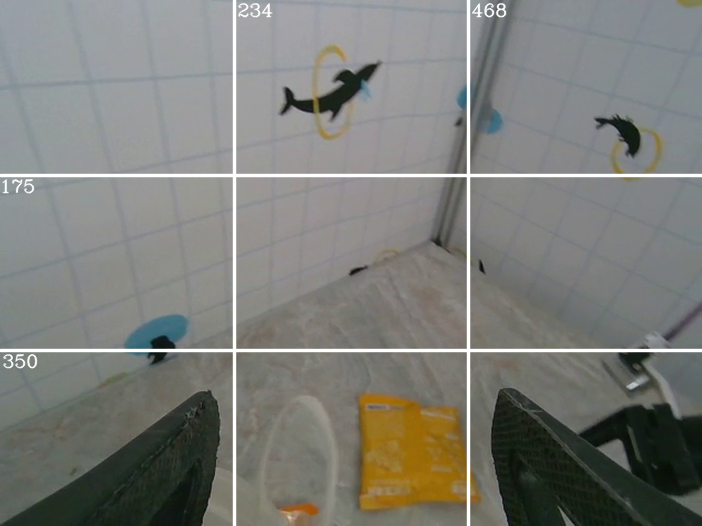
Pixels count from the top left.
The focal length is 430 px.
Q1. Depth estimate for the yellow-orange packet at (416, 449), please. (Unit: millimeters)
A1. ~505 mm.

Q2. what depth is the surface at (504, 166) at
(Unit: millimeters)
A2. ~833 mm.

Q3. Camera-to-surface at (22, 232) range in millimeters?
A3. ~428 mm.

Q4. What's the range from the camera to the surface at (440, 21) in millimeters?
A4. ~670 mm.

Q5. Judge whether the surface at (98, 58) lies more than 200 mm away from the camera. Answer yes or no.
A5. Yes.

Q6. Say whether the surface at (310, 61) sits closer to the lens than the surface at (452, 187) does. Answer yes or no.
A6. Yes.

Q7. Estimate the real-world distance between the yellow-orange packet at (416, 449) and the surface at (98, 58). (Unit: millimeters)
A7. ~529 mm.

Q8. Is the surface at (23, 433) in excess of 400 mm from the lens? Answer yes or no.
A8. Yes.

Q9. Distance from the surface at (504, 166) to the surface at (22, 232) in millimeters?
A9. ~765 mm.

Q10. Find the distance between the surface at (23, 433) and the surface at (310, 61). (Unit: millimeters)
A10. ~570 mm.

